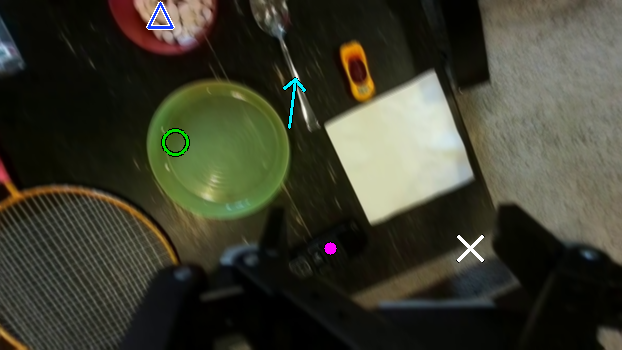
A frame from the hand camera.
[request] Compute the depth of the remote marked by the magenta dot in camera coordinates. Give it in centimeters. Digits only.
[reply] 56.6
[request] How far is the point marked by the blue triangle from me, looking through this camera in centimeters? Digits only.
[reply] 47.9
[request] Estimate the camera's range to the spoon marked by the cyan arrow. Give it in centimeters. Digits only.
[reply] 50.6
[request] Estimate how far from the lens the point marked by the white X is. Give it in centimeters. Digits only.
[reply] 99.9
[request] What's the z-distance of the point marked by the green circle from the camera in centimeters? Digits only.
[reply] 52.9
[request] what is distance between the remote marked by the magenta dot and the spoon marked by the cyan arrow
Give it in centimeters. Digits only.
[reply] 24.7
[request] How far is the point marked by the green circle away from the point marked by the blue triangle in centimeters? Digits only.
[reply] 16.1
